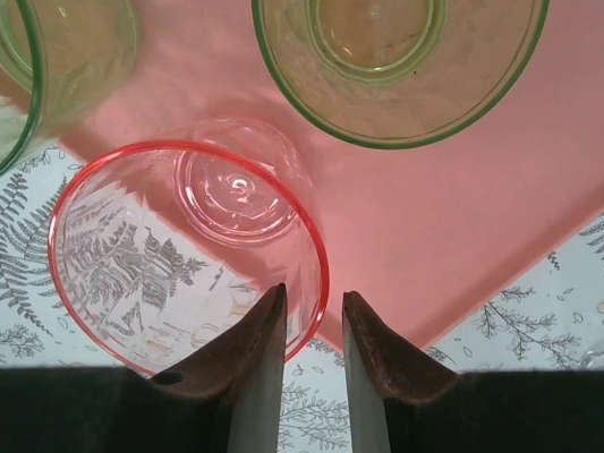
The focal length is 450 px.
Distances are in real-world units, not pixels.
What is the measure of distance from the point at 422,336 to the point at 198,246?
12.9cm

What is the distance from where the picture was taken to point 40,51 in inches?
4.28

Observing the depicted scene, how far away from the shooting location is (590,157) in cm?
19.9

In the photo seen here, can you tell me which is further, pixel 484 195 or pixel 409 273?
pixel 409 273

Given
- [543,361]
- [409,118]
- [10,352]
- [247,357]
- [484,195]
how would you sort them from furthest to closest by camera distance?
[10,352] → [543,361] → [484,195] → [409,118] → [247,357]

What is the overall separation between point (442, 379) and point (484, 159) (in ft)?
0.503

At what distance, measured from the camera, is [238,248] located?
0.226 metres

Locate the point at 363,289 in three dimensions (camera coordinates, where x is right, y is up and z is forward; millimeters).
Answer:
(33, -34, 236)

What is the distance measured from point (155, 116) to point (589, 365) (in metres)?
0.273

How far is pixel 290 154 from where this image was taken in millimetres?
208

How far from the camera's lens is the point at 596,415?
0.104ft

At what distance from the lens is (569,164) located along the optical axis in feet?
0.659

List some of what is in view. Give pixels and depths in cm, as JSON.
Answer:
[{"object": "salmon-pink tray", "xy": [464, 174], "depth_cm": 20.6}]

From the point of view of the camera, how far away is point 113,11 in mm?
161

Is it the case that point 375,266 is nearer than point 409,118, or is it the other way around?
point 409,118

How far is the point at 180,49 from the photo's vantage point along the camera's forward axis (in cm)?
19.2

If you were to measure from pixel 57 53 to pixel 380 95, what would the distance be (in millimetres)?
123

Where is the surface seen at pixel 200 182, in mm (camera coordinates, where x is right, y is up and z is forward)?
(-48, 20, 212)
